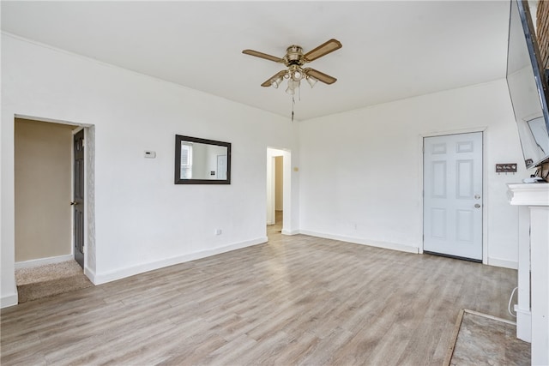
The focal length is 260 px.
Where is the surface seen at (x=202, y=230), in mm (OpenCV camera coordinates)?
(-1233, 803, 4375)

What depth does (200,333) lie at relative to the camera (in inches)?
85.8

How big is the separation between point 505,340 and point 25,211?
19.1ft

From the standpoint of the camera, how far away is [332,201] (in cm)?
582

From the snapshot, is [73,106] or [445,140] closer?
[73,106]

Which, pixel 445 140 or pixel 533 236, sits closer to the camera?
pixel 533 236

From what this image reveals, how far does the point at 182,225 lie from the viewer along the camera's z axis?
4105mm

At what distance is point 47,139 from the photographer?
154 inches

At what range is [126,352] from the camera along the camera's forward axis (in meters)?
1.94

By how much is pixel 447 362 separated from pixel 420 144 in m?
3.70

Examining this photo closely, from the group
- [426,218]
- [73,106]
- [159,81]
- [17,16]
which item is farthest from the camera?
[426,218]

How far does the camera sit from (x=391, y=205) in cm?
497

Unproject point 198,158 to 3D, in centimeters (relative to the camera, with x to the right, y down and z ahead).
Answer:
(-127, -42, 431)

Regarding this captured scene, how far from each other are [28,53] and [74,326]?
9.39 ft

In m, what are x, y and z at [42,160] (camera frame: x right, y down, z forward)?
(-3.51, -0.34, 3.88)

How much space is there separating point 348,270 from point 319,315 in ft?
4.73

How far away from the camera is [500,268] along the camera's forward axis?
12.5 ft

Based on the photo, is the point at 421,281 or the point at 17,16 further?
the point at 421,281

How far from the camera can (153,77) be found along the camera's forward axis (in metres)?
3.76

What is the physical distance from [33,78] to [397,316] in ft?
14.9

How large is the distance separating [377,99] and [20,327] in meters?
5.65

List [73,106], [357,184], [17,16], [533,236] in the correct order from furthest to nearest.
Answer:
[357,184], [73,106], [17,16], [533,236]

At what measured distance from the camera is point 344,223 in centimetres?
562
